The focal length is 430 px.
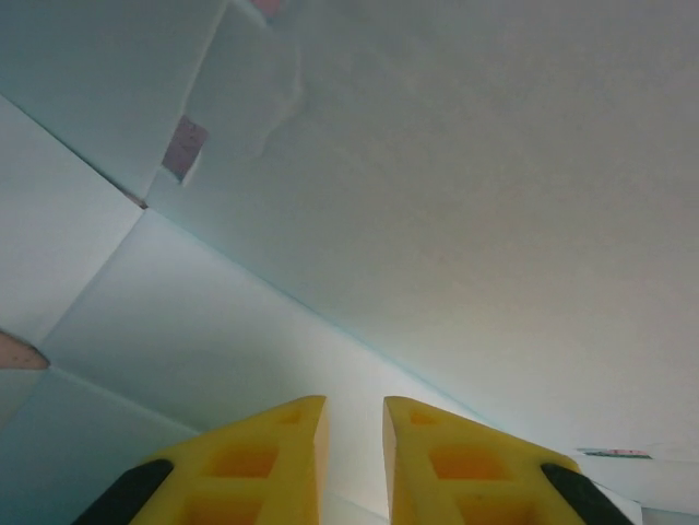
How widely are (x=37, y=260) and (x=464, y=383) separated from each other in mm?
104

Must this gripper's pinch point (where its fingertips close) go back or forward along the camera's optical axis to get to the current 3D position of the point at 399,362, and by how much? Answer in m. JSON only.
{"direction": "forward", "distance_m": 0.026}

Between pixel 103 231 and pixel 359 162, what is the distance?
0.054 m

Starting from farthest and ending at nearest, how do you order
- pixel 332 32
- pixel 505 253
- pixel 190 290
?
1. pixel 190 290
2. pixel 505 253
3. pixel 332 32

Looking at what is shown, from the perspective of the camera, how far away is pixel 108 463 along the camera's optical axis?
0.077 m

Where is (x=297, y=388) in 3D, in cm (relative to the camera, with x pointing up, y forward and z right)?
(-3.0, 10.0, -1.2)

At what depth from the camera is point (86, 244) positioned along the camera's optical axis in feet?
0.267

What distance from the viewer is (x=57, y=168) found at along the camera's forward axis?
78mm

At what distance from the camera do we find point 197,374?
89 millimetres

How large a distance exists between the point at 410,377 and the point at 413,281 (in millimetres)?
47

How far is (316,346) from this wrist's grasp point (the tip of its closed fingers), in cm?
2.1

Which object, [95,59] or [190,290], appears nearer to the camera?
[95,59]

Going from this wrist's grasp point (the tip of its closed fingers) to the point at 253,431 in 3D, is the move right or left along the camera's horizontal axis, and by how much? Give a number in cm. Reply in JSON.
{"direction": "left", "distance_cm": 1.8}

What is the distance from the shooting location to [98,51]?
62 millimetres

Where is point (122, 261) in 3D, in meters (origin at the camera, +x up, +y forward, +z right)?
(0.000, 0.086, -0.046)

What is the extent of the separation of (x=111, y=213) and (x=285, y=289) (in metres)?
0.040

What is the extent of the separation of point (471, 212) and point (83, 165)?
0.072 metres

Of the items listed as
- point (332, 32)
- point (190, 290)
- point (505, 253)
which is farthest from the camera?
point (190, 290)

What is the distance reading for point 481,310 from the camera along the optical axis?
87 millimetres

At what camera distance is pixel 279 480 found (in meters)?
0.059

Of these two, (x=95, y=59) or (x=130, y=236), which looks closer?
(x=95, y=59)

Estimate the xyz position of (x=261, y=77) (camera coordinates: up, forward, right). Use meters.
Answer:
(0.025, 0.058, -0.012)

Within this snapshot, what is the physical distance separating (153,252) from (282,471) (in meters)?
0.054

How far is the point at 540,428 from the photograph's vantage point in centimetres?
13.1

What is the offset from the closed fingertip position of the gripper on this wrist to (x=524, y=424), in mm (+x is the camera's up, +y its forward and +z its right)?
(-16, 38, 53)

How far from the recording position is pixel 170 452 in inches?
2.61

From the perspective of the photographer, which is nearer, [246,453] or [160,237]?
[246,453]
